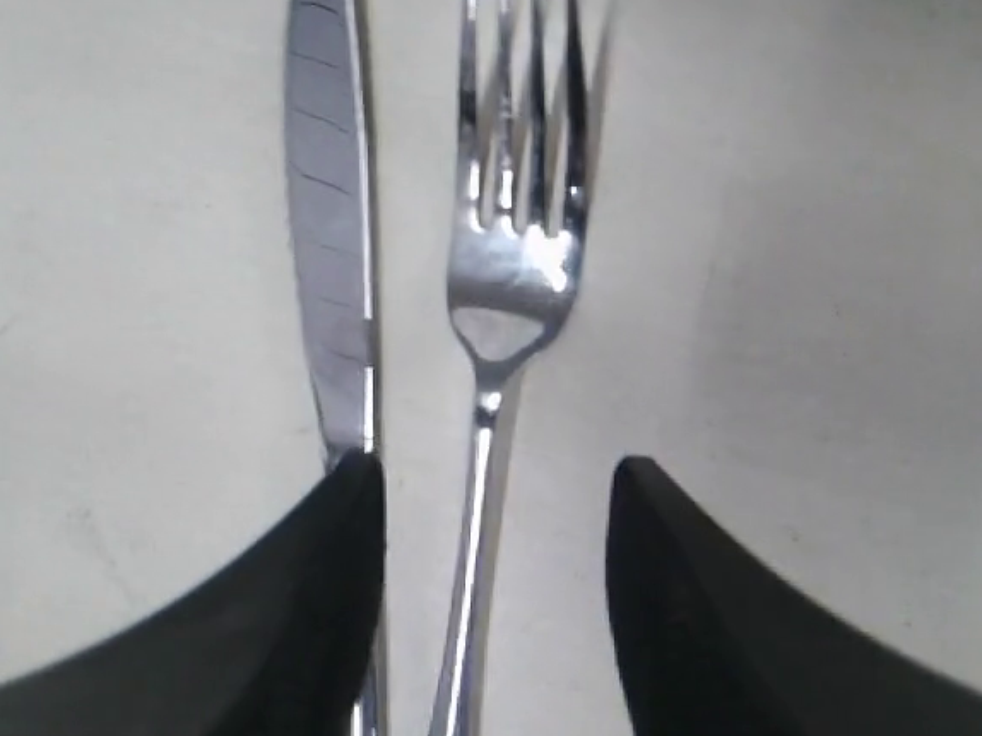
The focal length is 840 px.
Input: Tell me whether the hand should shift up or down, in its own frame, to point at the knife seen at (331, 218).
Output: Shift up.
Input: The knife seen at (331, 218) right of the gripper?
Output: no
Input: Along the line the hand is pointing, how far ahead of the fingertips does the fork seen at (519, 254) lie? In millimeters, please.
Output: Around 50 millimeters to go.
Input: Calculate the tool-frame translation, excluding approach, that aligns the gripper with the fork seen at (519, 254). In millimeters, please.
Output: Move the gripper 7 millimeters right and 27 millimeters up.
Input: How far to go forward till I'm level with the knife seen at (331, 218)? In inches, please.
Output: Something like 2.4 inches.
